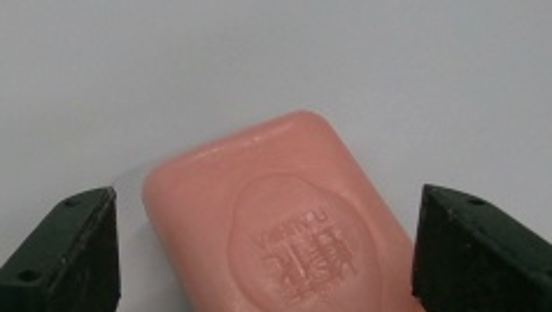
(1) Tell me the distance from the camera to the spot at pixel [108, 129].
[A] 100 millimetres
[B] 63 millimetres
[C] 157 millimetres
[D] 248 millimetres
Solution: C
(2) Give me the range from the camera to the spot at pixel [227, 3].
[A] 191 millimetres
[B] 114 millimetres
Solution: A
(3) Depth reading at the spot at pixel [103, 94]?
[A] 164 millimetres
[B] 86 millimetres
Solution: A
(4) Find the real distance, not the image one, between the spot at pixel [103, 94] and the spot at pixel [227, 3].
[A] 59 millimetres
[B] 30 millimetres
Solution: A
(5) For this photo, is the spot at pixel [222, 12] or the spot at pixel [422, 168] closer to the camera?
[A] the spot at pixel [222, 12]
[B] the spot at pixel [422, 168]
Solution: B
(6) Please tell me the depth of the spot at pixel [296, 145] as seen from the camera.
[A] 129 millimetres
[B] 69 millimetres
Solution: A
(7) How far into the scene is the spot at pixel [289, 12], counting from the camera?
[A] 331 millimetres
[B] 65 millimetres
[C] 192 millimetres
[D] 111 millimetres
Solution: C
